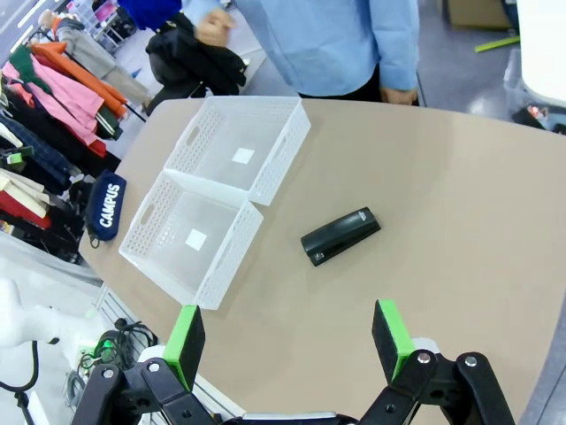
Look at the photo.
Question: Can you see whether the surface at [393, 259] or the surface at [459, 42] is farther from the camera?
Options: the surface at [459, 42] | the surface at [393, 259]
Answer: the surface at [459, 42]

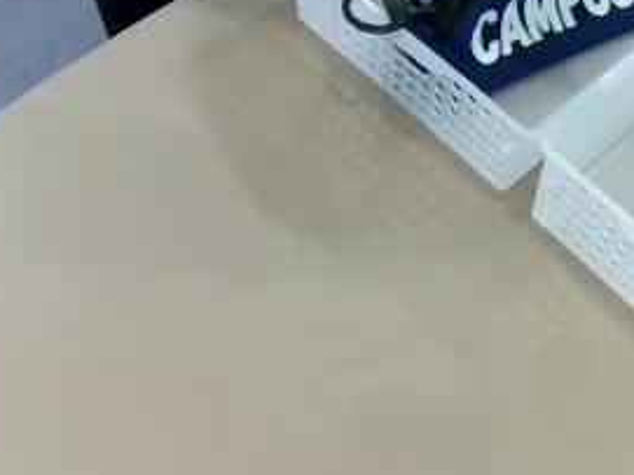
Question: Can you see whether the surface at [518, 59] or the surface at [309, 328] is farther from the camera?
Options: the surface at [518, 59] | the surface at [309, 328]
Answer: the surface at [518, 59]

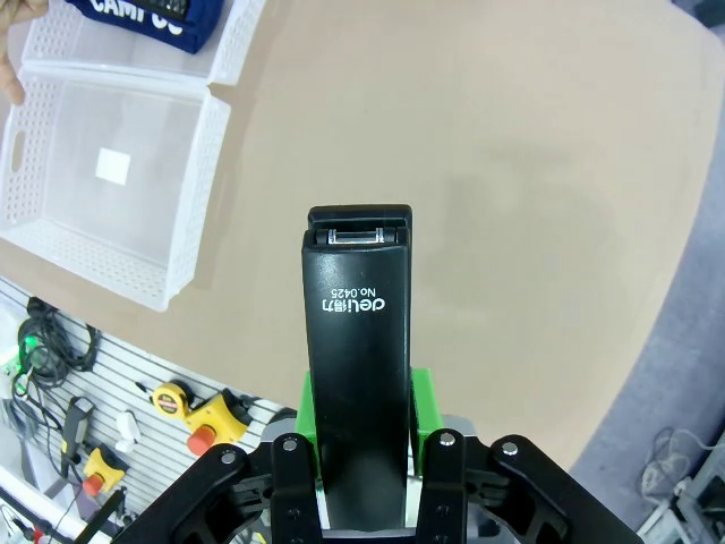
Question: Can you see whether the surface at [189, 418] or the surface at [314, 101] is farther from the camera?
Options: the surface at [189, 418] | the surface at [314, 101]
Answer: the surface at [189, 418]

